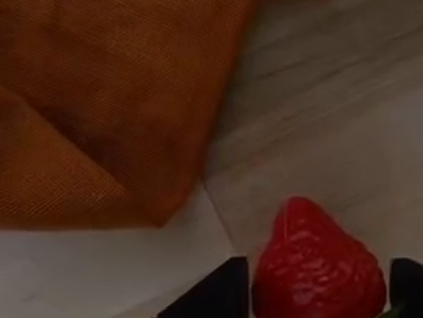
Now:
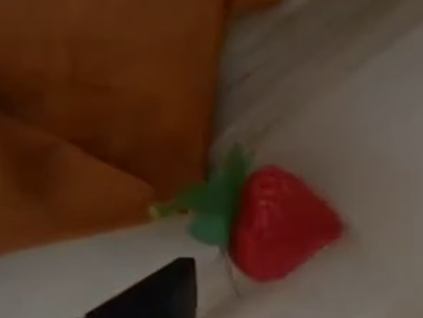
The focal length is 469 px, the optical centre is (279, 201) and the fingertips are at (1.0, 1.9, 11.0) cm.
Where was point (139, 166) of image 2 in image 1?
[113, 159]
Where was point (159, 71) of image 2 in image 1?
[165, 42]
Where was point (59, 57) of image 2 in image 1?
out of view
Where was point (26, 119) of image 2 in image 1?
out of view
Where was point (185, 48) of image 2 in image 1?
[203, 20]
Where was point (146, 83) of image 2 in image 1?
[146, 53]
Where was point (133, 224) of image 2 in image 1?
[89, 230]
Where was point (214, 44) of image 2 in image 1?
[241, 23]
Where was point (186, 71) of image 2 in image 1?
[199, 50]
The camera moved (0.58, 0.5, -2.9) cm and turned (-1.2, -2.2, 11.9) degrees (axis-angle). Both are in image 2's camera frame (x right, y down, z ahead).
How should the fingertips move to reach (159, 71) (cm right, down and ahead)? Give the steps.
In image 1: (165, 42)
Lens distortion: small
Without the rotation = (165, 42) rotated by (1.2, 2.2, -11.9) degrees = (152, 58)
Parallax in y = 58 - 71 = -13 px
Pixels from centre = 58 - 201 = -143 px
Depth = (focal length * move down - pixels from centre * move ahead) / parallax = (469 * 0.5 - (-143) * (-2.9)) / (-13) = (234.5 - 414.7) / (-13) = -180.2 / (-13) = 13.9 cm
Right of the camera = (x - centre x) * depth / focal length = (159 - 279) * 13.9 / 469 = -3.6 cm
Down from the camera = (y - centre y) * depth / focal length = (71 - 201) * 13.9 / 469 = -3.9 cm
Offset = (right, down, depth) - fingertips = (-3.6, -3.9, 13.9) - (1.0, 1.9, 11.0) = (-4.6, -5.8, 2.9) cm
Between the fingers? no
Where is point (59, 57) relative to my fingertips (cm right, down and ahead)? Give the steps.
In image 1: out of view, so can't triangulate
Depth by eye: about 13.1 cm
Right of the camera = (x - centre x) * depth / focal length = (59 - 279) * 13.1 / 469 = -6.1 cm
Down from the camera = (y - centre y) * depth / focal length = (57 - 201) * 13.1 / 469 = -4.0 cm
Offset = (right, down, depth) - fingertips = (-6.1, -4.0, 13.1) - (1.0, 1.9, 11.0) = (-7.1, -5.9, 2.1) cm
Between the fingers? no
